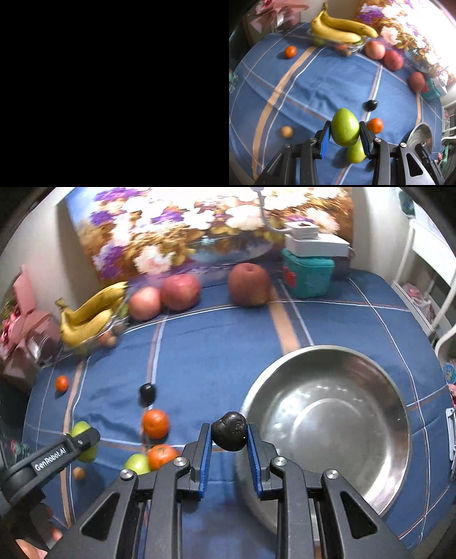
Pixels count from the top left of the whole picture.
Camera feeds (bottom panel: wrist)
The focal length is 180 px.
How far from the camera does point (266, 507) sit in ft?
0.46

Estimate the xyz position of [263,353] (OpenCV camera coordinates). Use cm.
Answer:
(5.0, -4.2, 23.4)

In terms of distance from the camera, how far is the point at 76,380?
0.29m

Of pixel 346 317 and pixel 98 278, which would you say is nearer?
pixel 346 317

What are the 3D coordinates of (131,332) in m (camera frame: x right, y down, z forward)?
(-0.197, -0.104, 0.308)

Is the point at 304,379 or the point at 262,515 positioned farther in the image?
the point at 304,379

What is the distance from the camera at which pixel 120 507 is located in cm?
4.4

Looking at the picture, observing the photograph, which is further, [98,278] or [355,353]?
[98,278]

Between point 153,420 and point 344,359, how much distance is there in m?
0.25

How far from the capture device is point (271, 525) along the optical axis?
0.396 ft

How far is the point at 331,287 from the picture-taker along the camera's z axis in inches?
11.33

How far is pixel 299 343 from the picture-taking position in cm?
22.9

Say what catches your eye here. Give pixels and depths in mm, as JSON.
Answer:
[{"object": "green fruit", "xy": [136, 463], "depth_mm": 169}, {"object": "steel bowl", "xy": [356, 445], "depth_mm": 166}, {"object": "teal box", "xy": [308, 276], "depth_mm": 234}, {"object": "black fruit", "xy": [230, 434], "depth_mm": 112}]

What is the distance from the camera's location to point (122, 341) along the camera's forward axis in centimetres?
30.3

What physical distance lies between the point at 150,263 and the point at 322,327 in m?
0.35

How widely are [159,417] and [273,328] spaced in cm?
20.3

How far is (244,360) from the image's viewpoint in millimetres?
235

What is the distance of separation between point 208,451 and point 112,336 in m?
0.32
